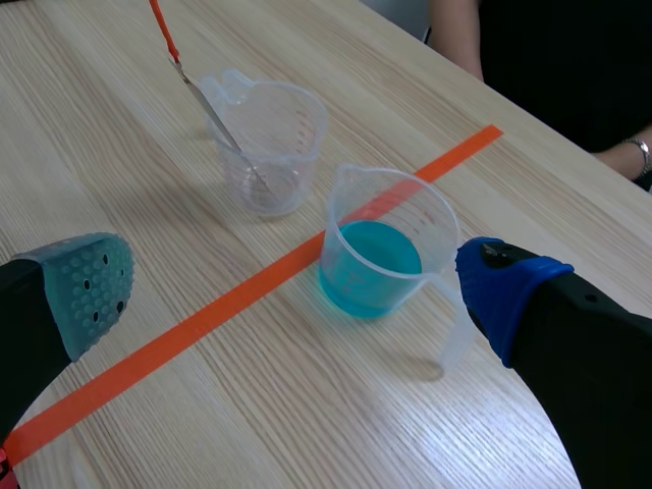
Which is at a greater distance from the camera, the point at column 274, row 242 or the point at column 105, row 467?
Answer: the point at column 274, row 242
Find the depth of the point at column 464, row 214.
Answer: 40.3 centimeters
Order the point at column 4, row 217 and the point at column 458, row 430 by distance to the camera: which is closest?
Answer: the point at column 458, row 430
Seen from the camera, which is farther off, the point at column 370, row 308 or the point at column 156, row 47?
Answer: the point at column 156, row 47
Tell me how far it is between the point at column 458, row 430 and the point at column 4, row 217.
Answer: 40.8 centimeters
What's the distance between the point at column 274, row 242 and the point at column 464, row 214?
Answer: 19.3 centimeters
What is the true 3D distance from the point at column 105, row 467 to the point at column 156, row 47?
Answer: 46.7 centimeters
